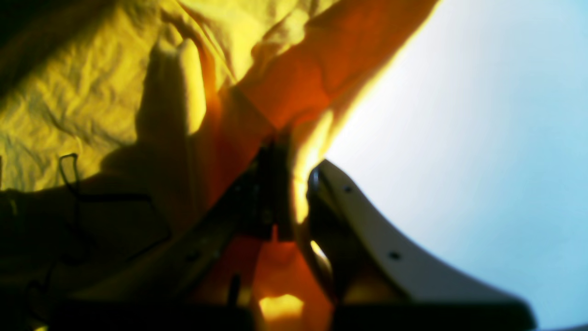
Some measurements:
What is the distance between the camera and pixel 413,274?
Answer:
51 mm.
